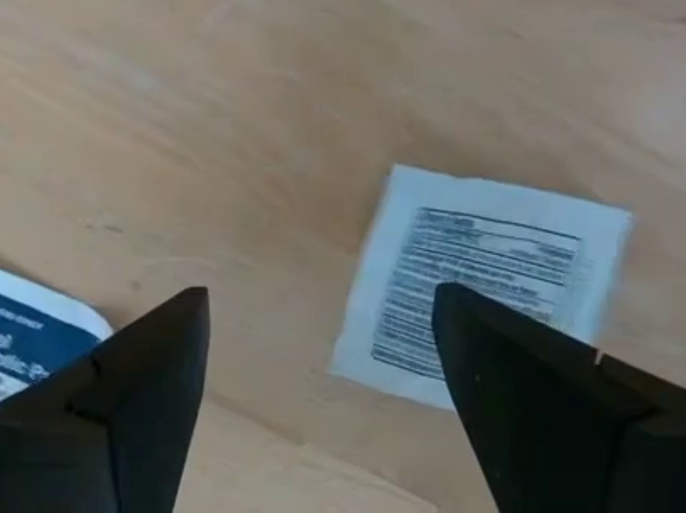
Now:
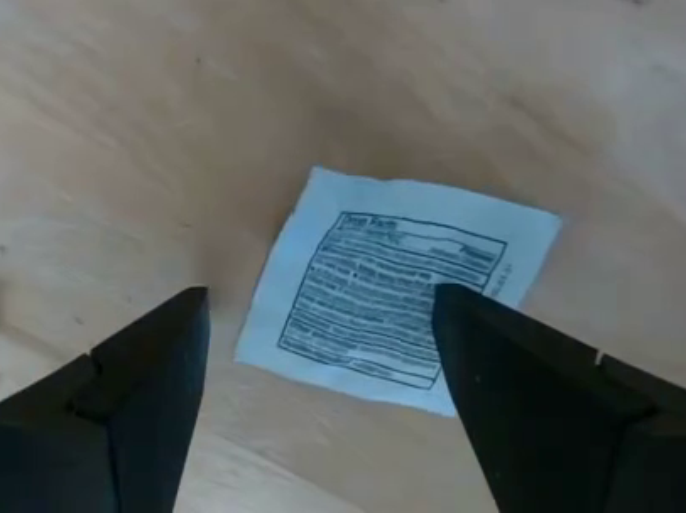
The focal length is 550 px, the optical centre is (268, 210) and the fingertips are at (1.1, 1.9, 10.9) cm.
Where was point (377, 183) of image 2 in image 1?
[452, 180]
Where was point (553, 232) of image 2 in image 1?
[625, 227]
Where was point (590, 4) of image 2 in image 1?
[647, 29]
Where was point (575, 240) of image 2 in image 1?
[649, 234]
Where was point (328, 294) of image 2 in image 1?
[416, 299]
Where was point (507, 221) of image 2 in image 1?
[578, 218]
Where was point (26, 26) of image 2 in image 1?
[158, 88]
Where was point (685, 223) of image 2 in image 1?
out of view
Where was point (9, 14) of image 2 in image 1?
[145, 80]
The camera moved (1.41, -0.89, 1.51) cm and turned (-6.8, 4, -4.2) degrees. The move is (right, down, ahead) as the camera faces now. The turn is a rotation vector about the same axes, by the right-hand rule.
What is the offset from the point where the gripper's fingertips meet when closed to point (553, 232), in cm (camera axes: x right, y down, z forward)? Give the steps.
Same point in image 1: (625, 227)
Lens distortion: small
Corrected for the turn = (625, 227) rotated by (6.8, -4, 4.2) degrees = (573, 186)
Parallax in y = 186 − 232 = -46 px
Pixels from centre = 186 − 210 = -24 px
Depth = (focal length × move down − pixels from centre × move ahead) / parallax = (550 × (-0.89) − (-24) × 1.51) / (-46) = (-489.5 − (-36.24)) / (-46) = -453.26 / (-46) = 9.9 cm
Right of the camera = (x − centre x) × depth / focal length = (553 − 268) × 9.9 / 550 = 5.1 cm
Down from the camera = (y − centre y) × depth / focal length = (232 − 210) × 9.9 / 550 = 0.4 cm
From the fingertips = (right, down, depth) − fingertips = (5.1, 0.4, 9.9) − (1.1, 1.9, 10.9) = (4.0, -1.5, -1.0) cm
Between the fingers? maybe
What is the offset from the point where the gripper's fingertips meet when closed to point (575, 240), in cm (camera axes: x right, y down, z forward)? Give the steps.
Same point in image 1: (649, 234)
Lens distortion: small
Corrected for the turn = (649, 234) rotated by (6.8, -4, 4.2) degrees = (594, 194)
Parallax in y = 194 − 240 = -46 px
Pixels from centre = 194 − 210 = -16 px
Depth = (focal length × move down − pixels from centre × move ahead) / parallax = (550 × (-0.89) − (-16) × 1.51) / (-46) = (-489.5 − (-24.16)) / (-46) = -465.34 / (-46) = 10.1 cm
Right of the camera = (x − centre x) × depth / focal length = (575 − 268) × 10.1 / 550 = 5.6 cm
Down from the camera = (y − centre y) × depth / focal length = (240 − 210) × 10.1 / 550 = 0.6 cm
From the fingertips = (right, down, depth) − fingertips = (5.6, 0.6, 10.1) − (1.1, 1.9, 10.9) = (4.5, -1.3, -0.8) cm
Between the fingers? maybe
